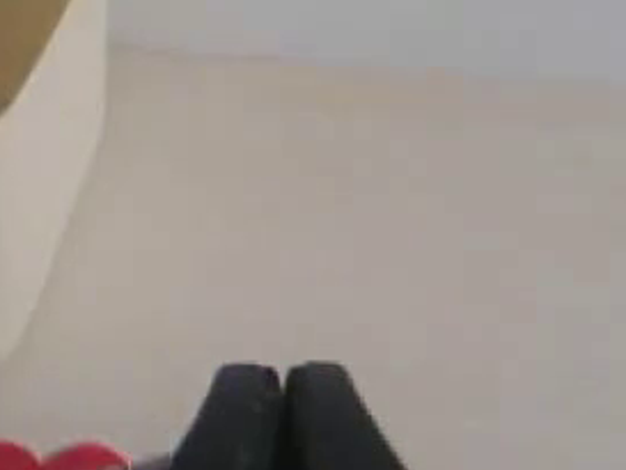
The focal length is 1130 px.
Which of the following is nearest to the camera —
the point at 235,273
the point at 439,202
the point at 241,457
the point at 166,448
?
the point at 241,457

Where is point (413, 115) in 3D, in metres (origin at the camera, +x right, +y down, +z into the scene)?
(0.057, -0.067, 0.633)

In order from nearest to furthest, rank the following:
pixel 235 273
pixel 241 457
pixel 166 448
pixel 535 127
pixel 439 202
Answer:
pixel 241 457 < pixel 166 448 < pixel 235 273 < pixel 439 202 < pixel 535 127

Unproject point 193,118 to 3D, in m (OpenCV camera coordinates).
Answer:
(-0.066, -0.064, 0.618)

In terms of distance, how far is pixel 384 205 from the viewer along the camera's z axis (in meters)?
0.58

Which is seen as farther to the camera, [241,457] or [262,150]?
[262,150]

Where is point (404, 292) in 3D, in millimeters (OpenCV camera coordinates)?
(43, 26, 534)

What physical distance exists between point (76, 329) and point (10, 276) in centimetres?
6.2

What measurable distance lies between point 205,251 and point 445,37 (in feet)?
0.67

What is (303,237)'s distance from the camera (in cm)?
55.6

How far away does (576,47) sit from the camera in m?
0.64

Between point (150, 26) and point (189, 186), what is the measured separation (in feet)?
0.42

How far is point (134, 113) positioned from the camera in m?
0.61

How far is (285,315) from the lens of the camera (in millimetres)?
518

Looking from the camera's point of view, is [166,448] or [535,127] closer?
[166,448]

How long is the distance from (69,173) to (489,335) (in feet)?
0.67

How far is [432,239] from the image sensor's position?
0.56 metres

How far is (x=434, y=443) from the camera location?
1.556ft

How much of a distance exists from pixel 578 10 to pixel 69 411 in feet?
1.16

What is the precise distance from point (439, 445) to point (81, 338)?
160mm

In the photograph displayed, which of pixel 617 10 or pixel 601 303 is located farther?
pixel 617 10

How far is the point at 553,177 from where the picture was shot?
60.2 cm

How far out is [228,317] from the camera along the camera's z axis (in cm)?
51.4
